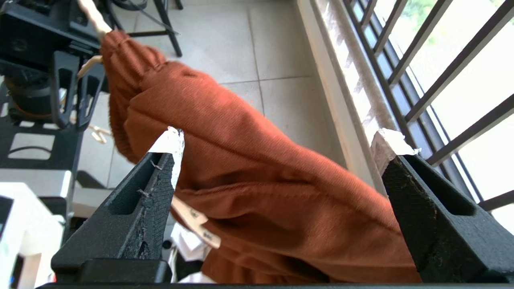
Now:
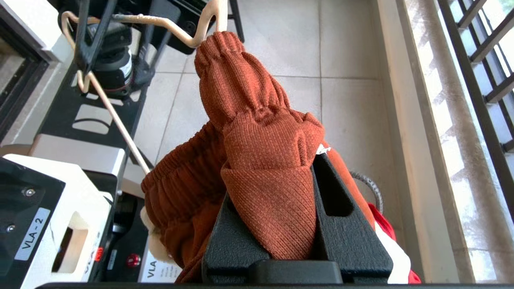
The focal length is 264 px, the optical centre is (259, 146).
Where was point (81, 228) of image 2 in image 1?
[34, 254]
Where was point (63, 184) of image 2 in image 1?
[11, 200]
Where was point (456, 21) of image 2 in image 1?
[359, 20]
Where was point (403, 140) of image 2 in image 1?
[336, 126]
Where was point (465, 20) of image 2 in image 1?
[365, 18]
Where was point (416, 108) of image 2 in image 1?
[341, 97]
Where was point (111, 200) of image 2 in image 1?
[63, 222]
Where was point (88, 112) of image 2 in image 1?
[24, 140]
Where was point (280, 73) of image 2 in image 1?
[220, 81]
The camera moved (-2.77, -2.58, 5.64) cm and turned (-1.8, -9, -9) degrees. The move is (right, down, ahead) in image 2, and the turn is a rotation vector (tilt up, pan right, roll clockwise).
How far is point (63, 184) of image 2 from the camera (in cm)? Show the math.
Match in image 1: (11, 200)
Lens distortion: small
Without the rotation = (11, 200) rotated by (1.8, 9, 9) degrees = (76, 154)
Shift in y = 154 - 184 = -30 px
Pixels from centre = 154 - 146 = 8 px
Depth = (focal length * move down - pixels from centre * move ahead) / shift = (264 * (-2.58) - 8 * 5.64) / (-30) = (-681.12 - 45.12) / (-30) = -726.24 / (-30) = 24.2 cm
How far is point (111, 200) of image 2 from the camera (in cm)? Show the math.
Match in image 1: (63, 222)
Lens distortion: small
Without the rotation = (63, 222) rotated by (1.8, 9, 9) degrees = (114, 181)
Shift in y = 181 - 200 = -19 px
Pixels from centre = 181 - 146 = 35 px
Depth = (focal length * move down - pixels from centre * move ahead) / shift = (264 * (-2.58) - 35 * 5.64) / (-19) = (-681.12 - 197.4) / (-19) = -878.52 / (-19) = 46.2 cm
